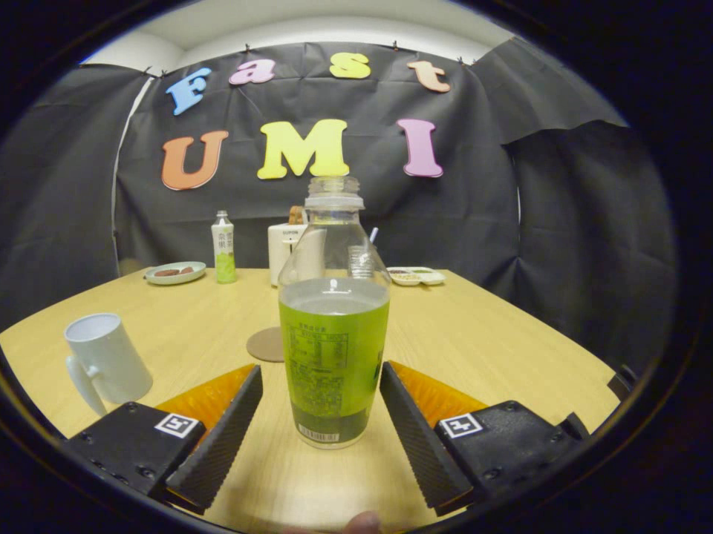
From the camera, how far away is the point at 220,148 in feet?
2.369

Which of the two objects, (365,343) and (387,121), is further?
(387,121)

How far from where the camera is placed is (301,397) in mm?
122

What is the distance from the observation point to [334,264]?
0.385 ft

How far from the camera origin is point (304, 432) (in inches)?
5.07

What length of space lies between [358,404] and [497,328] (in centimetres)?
34.3

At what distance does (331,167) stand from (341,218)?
0.771 m

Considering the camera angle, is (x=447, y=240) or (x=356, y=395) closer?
(x=356, y=395)

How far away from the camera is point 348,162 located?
789 mm

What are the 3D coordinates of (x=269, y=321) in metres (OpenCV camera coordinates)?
(-0.144, 0.105, 0.370)

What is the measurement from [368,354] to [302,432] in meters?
0.097

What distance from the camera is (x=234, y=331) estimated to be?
32.0 cm

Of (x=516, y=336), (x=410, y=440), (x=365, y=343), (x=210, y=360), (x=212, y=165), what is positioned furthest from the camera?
(x=212, y=165)

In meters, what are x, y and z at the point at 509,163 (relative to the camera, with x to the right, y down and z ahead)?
(0.691, -0.512, 0.779)

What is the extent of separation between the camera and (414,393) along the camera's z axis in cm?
10.6

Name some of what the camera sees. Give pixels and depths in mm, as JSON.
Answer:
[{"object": "wooden table", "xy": [474, 334], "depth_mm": 343}]

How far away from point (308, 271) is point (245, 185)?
0.827 metres

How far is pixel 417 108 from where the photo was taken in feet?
2.469
